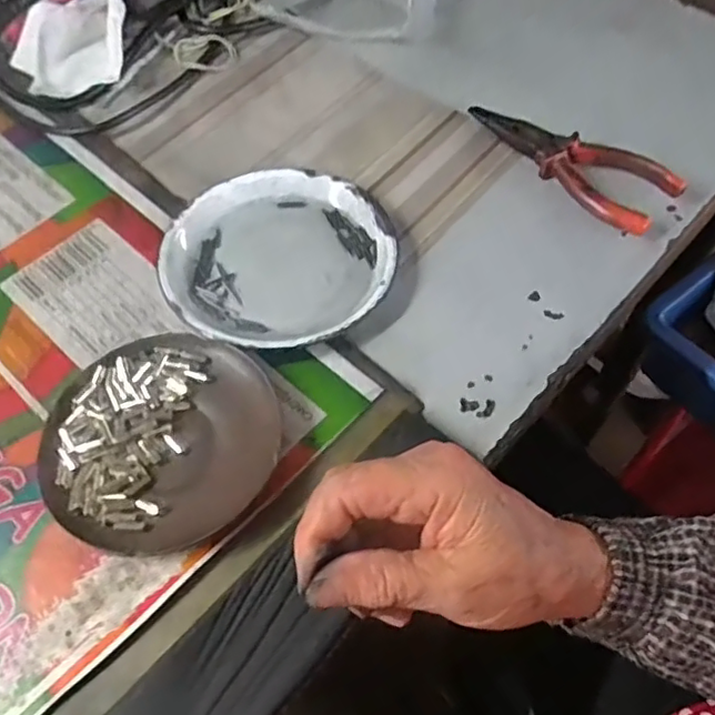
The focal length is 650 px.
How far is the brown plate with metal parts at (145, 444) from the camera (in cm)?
32.6
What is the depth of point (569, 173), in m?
0.41
